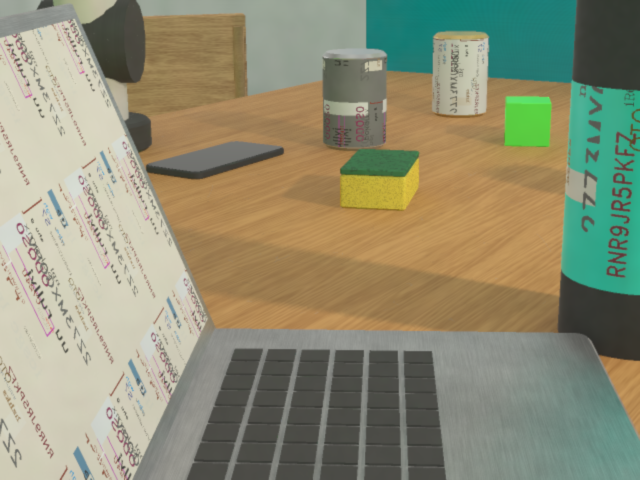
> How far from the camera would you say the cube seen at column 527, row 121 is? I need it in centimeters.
119.4 centimeters.
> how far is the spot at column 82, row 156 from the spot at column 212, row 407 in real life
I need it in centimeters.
13.9 centimeters.
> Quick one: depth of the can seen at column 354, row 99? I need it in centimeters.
116.6 centimeters.
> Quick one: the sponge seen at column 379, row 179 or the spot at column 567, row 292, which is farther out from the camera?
The sponge seen at column 379, row 179.
